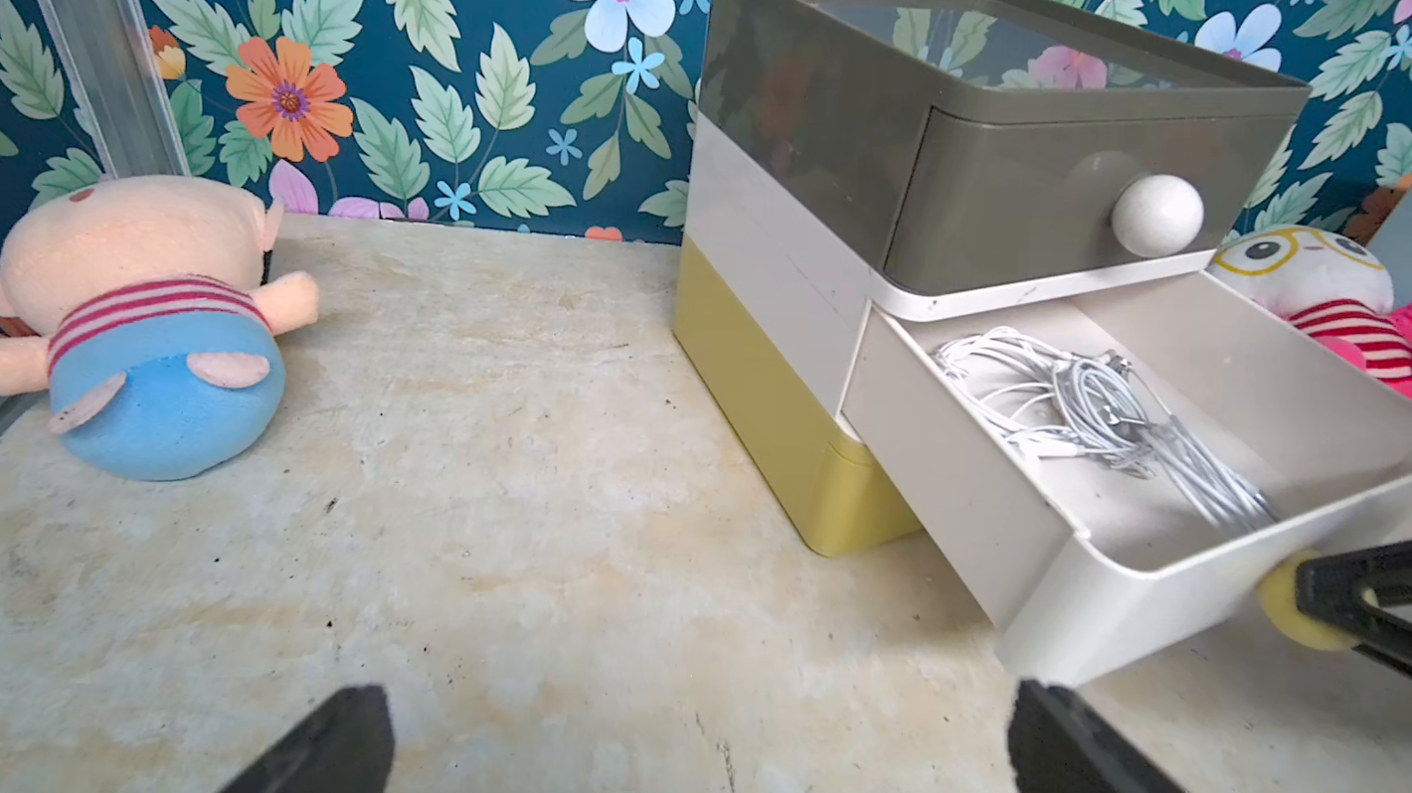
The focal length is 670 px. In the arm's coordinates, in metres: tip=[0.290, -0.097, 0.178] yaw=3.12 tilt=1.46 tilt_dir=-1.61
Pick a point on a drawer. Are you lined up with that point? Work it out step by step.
Drawer: at (1099, 571)
Going straight down, the gripper lands: below the image
Offset right in the image: about 0.111 m
Offset up in the image: about 0.066 m
Image right, in the arm's axes = (cos(yaw), sin(yaw)) = (cos(3.12), sin(3.12)) = (-1.000, 0.022)
Image up, in the arm's axes = (-sin(yaw), cos(yaw)) = (-0.022, -1.000)
Move = offset right * image right + offset up * image up = 0.111 * (-1.000, 0.022) + 0.066 * (-0.022, -1.000) = (-0.112, -0.064) m
Target = tip + move = (0.290, -0.097) + (-0.112, -0.064) = (0.178, -0.161) m
Length of the move = sqrt((-0.112)^2 + (-0.064)^2) = 0.129 m
Lined up (within 0.02 m)? 0.129 >= 0.02, so no
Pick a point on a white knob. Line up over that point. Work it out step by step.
White knob: at (1158, 207)
Going straight down, the gripper lands: below the image
Offset right in the image: about 0.160 m
Offset up in the image: about 0.175 m
Image right, in the arm's axes = (cos(yaw), sin(yaw)) = (cos(3.12), sin(3.12)) = (-1.000, 0.022)
Image up, in the arm's axes = (-sin(yaw), cos(yaw)) = (-0.022, -1.000)
Move = offset right * image right + offset up * image up = 0.160 * (-1.000, 0.022) + 0.175 * (-0.022, -1.000) = (-0.164, -0.171) m
Target = tip + move = (0.290, -0.097) + (-0.164, -0.171) = (0.126, -0.268) m
Length of the move = sqrt((-0.164)^2 + (-0.171)^2) = 0.237 m
Lined up before the move (within 0.02 m)? 0.237 >= 0.02, so no
